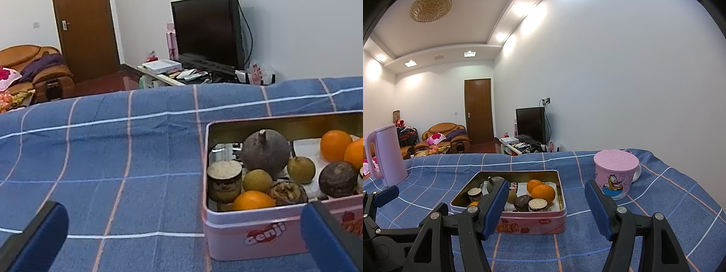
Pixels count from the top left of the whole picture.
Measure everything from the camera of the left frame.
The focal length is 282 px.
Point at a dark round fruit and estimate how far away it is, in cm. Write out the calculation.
Position in the image: (265, 152)
Edge pixels: (261, 169), (271, 129)
Span in pixels = sqrt((271 - 261)**2 + (169 - 129)**2) = 41 px
Physical span ~ 4.1 cm
Distance from the camera = focal length * physical span / span in pixels = 282 * 4.1 / 41 = 28.2 cm
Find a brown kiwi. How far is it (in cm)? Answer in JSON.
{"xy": [258, 179], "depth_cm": 24.9}
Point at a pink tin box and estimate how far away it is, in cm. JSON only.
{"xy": [268, 240], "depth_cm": 18.1}
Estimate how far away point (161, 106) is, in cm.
36.7
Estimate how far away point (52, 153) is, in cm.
36.2
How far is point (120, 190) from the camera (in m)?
0.292
